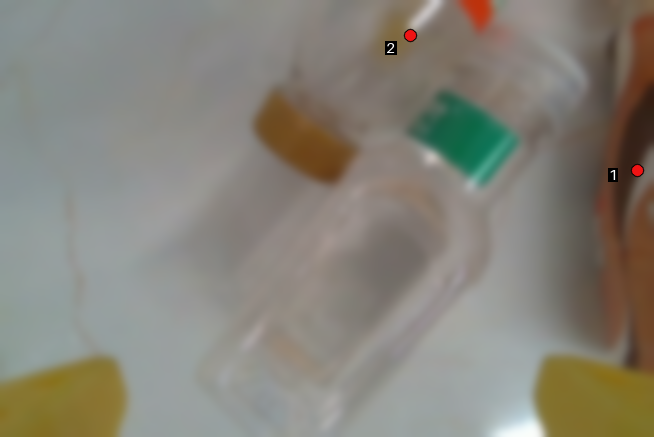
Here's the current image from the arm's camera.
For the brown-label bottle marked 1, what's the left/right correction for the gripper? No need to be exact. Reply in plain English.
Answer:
About 10 centimetres right.
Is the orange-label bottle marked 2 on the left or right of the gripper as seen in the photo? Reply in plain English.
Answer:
Right.
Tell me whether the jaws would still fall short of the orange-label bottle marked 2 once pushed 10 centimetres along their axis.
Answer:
No.
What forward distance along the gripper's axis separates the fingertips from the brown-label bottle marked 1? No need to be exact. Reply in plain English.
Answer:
6 centimetres more.
